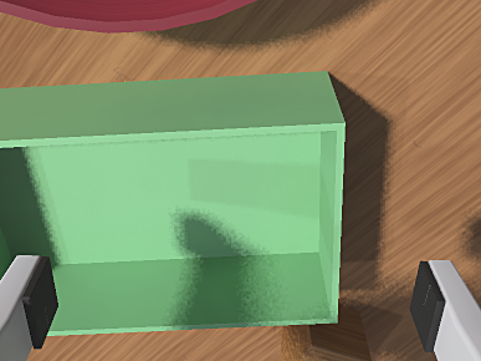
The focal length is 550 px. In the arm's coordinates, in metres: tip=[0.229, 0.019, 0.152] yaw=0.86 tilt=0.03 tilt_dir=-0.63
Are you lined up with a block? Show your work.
Block: pixel (326, 354)
Where the gripper would land: (236, 169)
Gap right in the image ≈ 0.038 m
Gap up in the image ≈ -0.074 m
Image right, in the arm's axes = (cos(yaw), sin(yaw)) = (cos(0.86), sin(0.86)) = (0.652, 0.758)
Image up, in the arm's axes = (-sin(yaw), cos(yaw)) = (-0.758, 0.652)
Move = gap right * image right + gap up * image up = 0.038 * (0.652, 0.758) + (-0.074) * (-0.758, 0.652) = (0.081, -0.019) m
Target = tip + move = (0.229, 0.019) + (0.081, -0.019) = (0.310, 0.000) m
Distance to move = sqrt(0.081^2 + (-0.019)^2) = 0.083 m
Lined up (within 0.02 m)? 0.083 >= 0.02, so no
